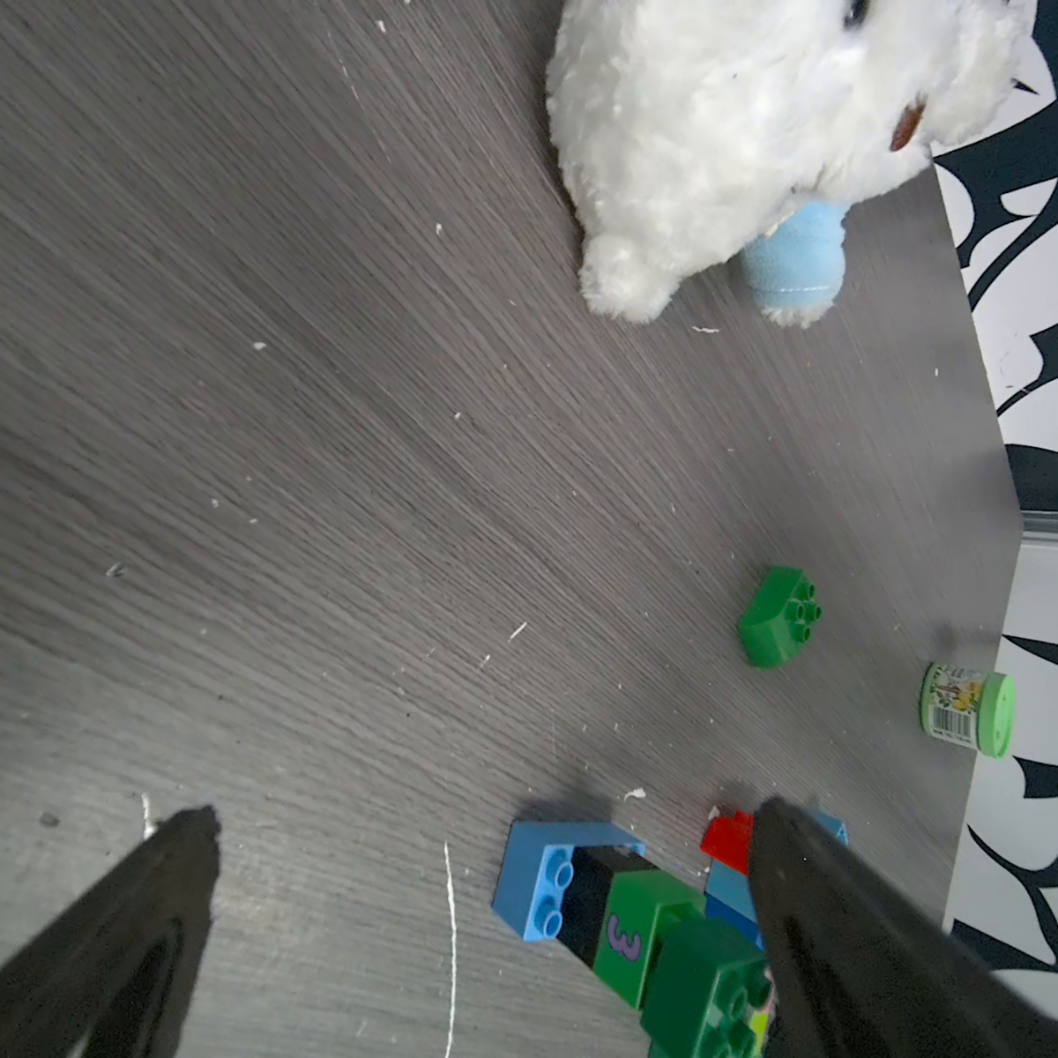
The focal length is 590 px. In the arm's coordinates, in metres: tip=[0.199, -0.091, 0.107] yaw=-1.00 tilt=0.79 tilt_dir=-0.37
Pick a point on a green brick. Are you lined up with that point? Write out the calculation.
Green brick: pixel (652, 901)
Where the gripper would land if lowered straight down: (269, 688)
Gap right in the image ≈ 0.109 m
Gap up in the image ≈ -0.077 m
Image right, in the arm's axes = (cos(yaw), sin(yaw)) = (cos(-1.00), sin(-1.00)) = (0.540, -0.841)
Image up, in the arm's axes = (-sin(yaw), cos(yaw)) = (0.841, 0.540)
Move = gap right × image right + gap up × image up = 0.109 × (0.540, -0.841) + (-0.077) × (0.841, 0.540) = (-0.006, -0.133) m
New position = tip + move = (0.199, -0.091) + (-0.006, -0.133) = (0.193, -0.224) m
Distance to move = √((-0.006)² + (-0.133)²) = 0.133 m
Lined up (within 0.02 m)? 0.133 ≥ 0.02, so no
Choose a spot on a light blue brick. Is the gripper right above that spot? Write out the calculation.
Light blue brick: pixel (535, 875)
Where the gripper would land if lowered straight down: (269, 688)
Gap right in the image ≈ 0.090 m
Gap up in the image ≈ -0.079 m
Image right, in the arm's axes = (cos(yaw), sin(yaw)) = (cos(-1.00), sin(-1.00)) = (0.540, -0.841)
Image up, in the arm's axes = (-sin(yaw), cos(yaw)) = (0.841, 0.540)
Move = gap right × image right + gap up × image up = 0.090 × (0.540, -0.841) + (-0.079) × (0.841, 0.540) = (-0.018, -0.118) m
New position = tip + move = (0.199, -0.091) + (-0.018, -0.118) = (0.181, -0.209) m
Distance to move = √((-0.018)² + (-0.118)²) = 0.119 m
Lined up (within 0.02 m)? 0.119 ≥ 0.02, so no
